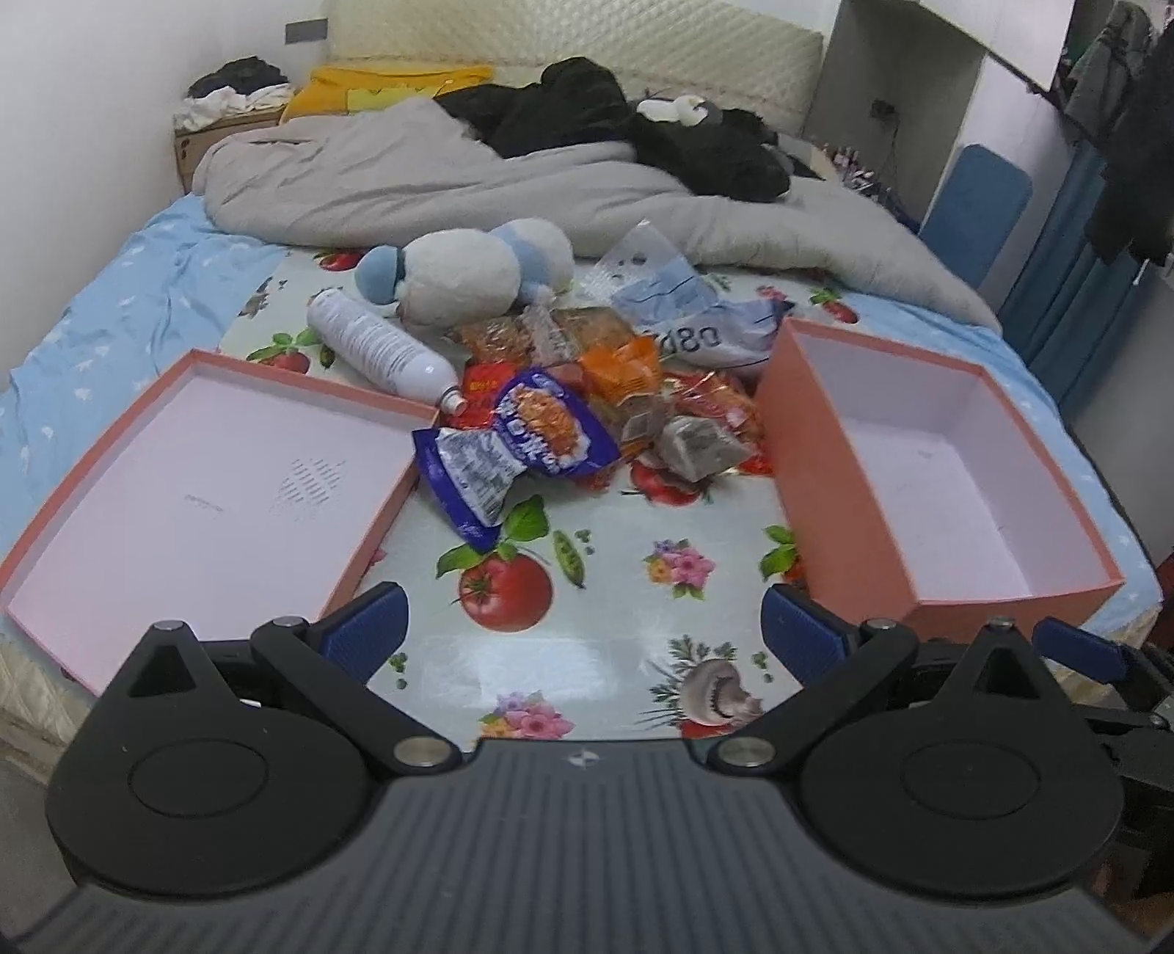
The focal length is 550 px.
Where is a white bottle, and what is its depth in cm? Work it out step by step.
Pixel: (368, 343)
Endpoints: (370, 380), (404, 331)
Apparent size = sqrt((404 - 370)^2 + (380 - 331)^2) = 60 px
True size ≈ 5.7 cm
Depth = focal length * true size / apparent size = 550 * 5.7 / 60 = 52.2 cm
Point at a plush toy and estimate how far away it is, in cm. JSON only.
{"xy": [446, 279], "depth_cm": 52.6}
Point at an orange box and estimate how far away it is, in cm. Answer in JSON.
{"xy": [931, 511], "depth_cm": 52.9}
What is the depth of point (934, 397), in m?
0.592
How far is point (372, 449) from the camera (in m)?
0.467
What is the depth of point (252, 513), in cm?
39.7
